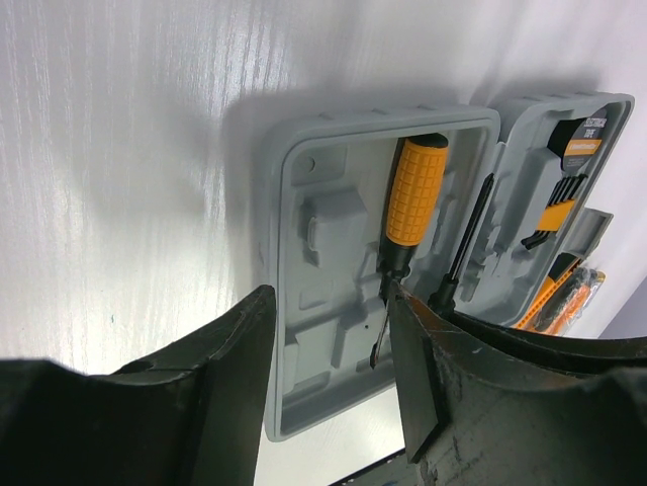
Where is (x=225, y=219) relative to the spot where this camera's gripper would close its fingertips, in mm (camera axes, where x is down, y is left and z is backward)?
(-29, 44, -17)

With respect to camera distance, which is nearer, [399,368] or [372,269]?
[399,368]

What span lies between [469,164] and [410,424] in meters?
0.14

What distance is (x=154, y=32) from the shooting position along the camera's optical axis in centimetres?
11.7

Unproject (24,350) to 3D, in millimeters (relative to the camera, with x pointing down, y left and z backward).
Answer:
(42, 118, -151)

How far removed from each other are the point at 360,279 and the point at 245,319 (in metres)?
0.12

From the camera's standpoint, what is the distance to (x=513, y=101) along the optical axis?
213 millimetres

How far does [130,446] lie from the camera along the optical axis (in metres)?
0.05

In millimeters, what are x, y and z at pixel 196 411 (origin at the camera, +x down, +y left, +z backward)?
(28, 22, -66)

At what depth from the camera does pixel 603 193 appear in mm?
353

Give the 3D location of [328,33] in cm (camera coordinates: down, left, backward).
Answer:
(-7.7, 0.0, -14.5)

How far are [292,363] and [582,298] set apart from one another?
369mm

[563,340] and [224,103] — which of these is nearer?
[224,103]

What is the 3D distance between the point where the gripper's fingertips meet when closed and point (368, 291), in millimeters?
78

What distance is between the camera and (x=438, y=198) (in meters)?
0.21

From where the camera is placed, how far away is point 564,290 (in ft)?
1.35

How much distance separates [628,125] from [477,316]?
191 mm

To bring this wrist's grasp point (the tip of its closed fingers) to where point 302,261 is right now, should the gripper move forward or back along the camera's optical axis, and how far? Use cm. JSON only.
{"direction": "forward", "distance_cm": 4.2}

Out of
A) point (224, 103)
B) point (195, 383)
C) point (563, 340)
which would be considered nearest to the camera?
point (195, 383)

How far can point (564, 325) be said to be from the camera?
44.5 cm

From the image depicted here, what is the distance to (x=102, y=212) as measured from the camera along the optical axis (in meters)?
0.14

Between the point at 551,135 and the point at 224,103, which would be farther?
the point at 551,135

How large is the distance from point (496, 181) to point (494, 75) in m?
0.06

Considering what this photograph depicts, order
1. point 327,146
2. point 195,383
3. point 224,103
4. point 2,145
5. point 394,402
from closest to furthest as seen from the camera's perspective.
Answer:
point 195,383, point 2,145, point 224,103, point 327,146, point 394,402

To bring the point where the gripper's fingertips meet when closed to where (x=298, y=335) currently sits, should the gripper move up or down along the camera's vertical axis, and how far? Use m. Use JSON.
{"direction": "down", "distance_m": 0.031}

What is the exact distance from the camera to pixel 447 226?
0.22m

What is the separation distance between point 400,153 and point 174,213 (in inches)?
4.15
